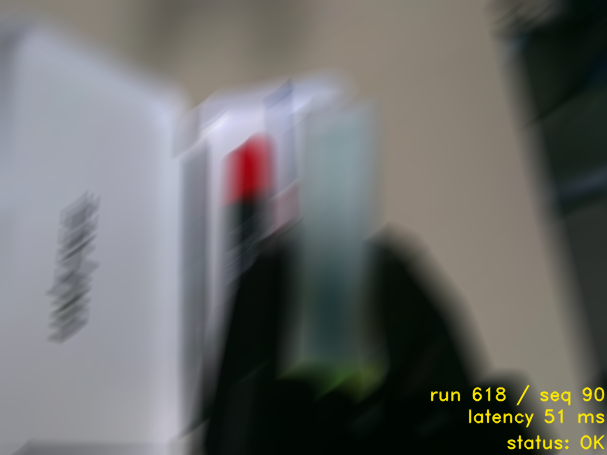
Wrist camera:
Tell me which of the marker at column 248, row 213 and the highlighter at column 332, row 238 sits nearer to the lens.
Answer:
The highlighter.
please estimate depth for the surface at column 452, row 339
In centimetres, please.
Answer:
7.6 centimeters.
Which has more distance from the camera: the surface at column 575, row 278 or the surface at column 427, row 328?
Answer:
The surface at column 575, row 278.
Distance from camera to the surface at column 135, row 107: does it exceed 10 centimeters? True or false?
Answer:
True.
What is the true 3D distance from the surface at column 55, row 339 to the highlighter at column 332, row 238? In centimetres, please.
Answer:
11.1 centimeters.
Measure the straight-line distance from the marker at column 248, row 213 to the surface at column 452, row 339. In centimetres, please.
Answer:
12.4 centimeters.
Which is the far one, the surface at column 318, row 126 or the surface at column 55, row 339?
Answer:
The surface at column 55, row 339.
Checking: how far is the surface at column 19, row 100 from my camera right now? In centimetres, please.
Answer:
14.7 centimeters.
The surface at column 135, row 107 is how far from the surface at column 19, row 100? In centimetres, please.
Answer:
5.0 centimeters.
